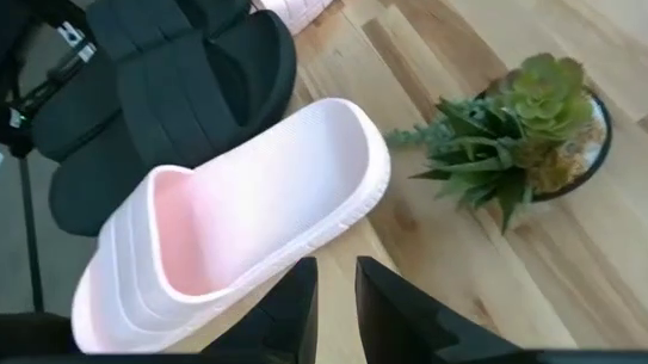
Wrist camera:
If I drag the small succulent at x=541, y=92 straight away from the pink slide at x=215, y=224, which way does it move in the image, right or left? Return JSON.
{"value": "right"}
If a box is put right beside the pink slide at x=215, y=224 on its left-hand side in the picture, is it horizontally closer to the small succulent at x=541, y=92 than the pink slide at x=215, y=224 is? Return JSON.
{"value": "no"}
